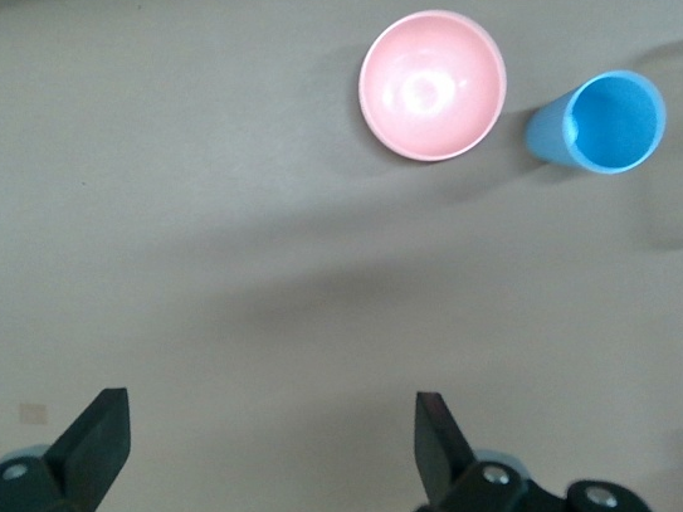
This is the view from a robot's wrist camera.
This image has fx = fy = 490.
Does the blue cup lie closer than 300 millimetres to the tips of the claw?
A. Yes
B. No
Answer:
B
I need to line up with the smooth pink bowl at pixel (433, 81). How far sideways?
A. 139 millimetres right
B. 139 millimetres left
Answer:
A
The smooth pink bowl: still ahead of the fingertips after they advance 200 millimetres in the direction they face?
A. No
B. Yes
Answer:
B
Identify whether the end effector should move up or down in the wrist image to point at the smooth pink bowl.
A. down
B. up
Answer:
B
